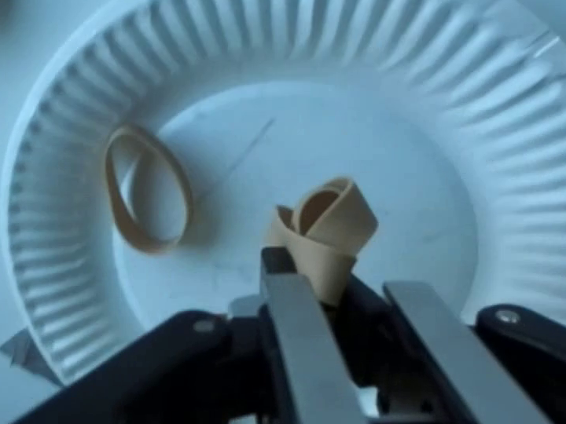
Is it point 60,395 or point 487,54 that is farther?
point 487,54

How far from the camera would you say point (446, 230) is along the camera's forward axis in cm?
22.1

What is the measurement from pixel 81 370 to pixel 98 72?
0.135 metres

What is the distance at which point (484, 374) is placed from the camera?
0.339ft

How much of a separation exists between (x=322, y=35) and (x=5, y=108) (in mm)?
124

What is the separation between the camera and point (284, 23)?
0.626 feet

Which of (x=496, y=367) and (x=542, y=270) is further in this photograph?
(x=542, y=270)

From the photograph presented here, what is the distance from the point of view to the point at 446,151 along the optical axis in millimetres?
208

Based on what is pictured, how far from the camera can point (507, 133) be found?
0.667 feet

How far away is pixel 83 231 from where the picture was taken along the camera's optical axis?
0.229 meters

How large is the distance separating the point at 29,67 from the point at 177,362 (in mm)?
152

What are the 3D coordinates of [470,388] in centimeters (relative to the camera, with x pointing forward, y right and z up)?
(9.9, 3.0, -2.8)

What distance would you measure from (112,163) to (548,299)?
0.167 meters

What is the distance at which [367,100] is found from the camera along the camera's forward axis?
0.202 metres

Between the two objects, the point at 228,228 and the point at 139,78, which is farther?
the point at 228,228

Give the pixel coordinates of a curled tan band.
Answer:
(332, 232)

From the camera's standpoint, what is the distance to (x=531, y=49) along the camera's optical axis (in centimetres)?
18.6

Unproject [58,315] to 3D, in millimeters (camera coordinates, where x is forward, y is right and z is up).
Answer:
(239, -97, -45)
